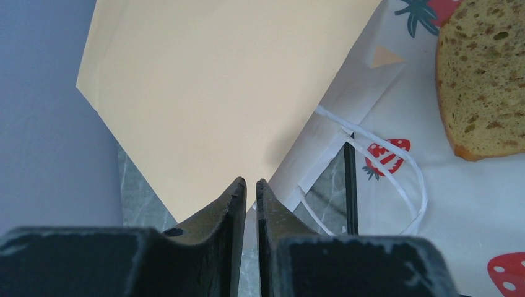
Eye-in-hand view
| the paper bag at (473, 223) horizontal side vs hand | right |
